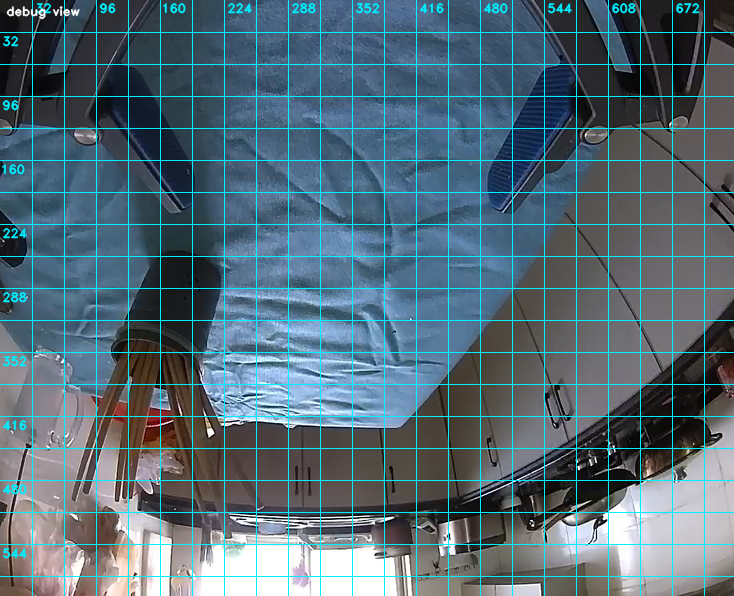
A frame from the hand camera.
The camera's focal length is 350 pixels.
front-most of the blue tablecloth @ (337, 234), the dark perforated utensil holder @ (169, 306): dark perforated utensil holder
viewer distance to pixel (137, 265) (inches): 11.2
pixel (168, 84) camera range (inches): 6.7
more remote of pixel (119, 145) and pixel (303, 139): pixel (303, 139)
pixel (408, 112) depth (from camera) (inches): 8.3
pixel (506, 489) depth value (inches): 46.7
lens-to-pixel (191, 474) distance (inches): 9.3
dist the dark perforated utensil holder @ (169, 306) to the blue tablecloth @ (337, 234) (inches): 5.8
